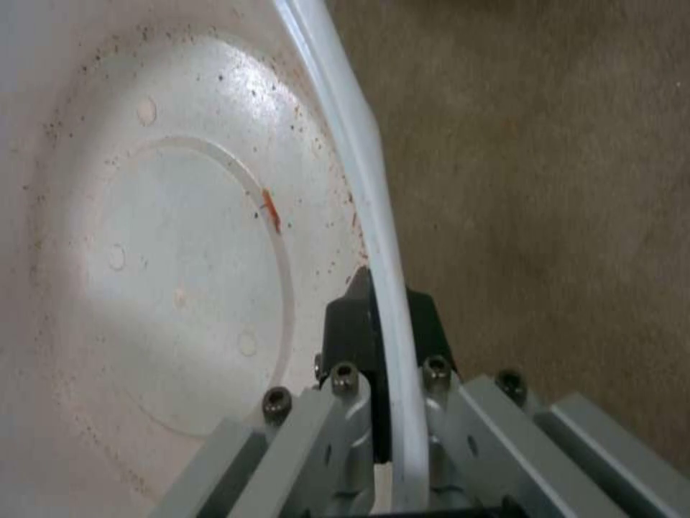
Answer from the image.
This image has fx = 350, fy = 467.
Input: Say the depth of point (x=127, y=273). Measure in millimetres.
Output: 180 millimetres.
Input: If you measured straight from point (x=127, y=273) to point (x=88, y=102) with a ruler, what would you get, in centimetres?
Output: 6.4 centimetres.
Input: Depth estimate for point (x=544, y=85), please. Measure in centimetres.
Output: 61.5 centimetres.
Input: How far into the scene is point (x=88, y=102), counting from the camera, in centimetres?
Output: 16.5 centimetres.
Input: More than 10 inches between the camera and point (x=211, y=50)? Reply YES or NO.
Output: NO.
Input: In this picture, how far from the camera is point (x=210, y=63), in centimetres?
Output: 15.3 centimetres.
